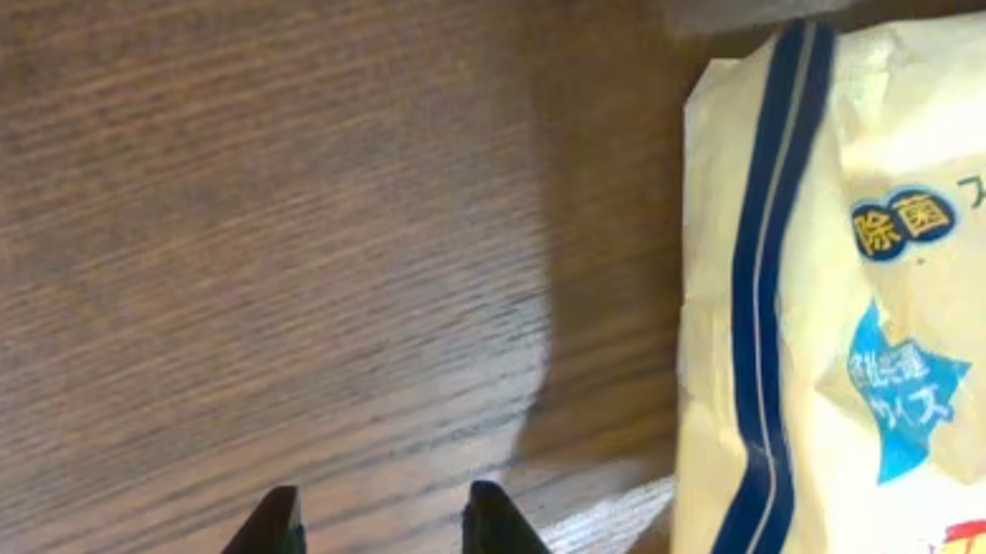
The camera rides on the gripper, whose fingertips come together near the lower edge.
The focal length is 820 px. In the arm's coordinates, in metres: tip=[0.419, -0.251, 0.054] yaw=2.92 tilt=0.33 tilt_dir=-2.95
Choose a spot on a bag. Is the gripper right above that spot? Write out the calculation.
Bag: pixel (941, 218)
Where the gripper would land: (288, 318)
Gap right in the picture ~ 0.122 m
Gap up in the picture ~ 0.016 m
Picture right, in the arm's axes = (cos(yaw), sin(yaw)) = (cos(2.92), sin(2.92)) = (-0.976, 0.220)
Picture up, in the arm's axes = (-sin(yaw), cos(yaw)) = (-0.220, -0.976)
Move = gap right * picture right + gap up * picture up = 0.122 * (-0.976, 0.220) + 0.016 * (-0.220, -0.976) = (-0.123, 0.011) m
Target = tip + move = (0.419, -0.251) + (-0.123, 0.011) = (0.296, -0.240) m
Length of the move = sqrt((-0.123)**2 + 0.011**2) = 0.123 m
Lined up (within 0.02 m)? 0.123 >= 0.02, so no
